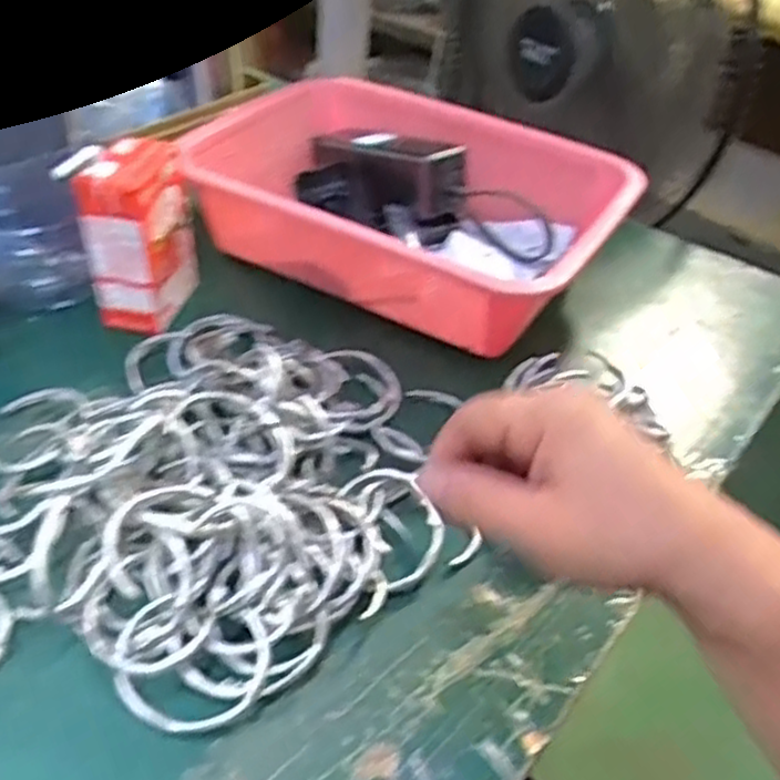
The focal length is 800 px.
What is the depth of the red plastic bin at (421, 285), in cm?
58.7
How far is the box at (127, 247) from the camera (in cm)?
52.3
